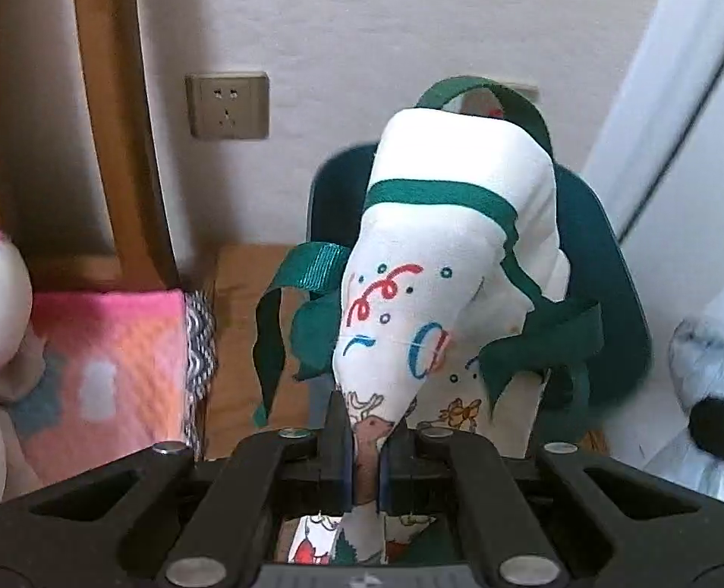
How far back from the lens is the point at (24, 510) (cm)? 6.6
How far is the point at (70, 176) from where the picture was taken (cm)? 53.3
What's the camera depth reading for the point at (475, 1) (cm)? 49.1
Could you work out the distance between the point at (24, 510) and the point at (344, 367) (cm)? 7.0
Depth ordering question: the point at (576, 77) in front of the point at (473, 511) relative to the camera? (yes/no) No.
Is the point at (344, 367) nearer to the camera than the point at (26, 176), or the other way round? point at (344, 367)
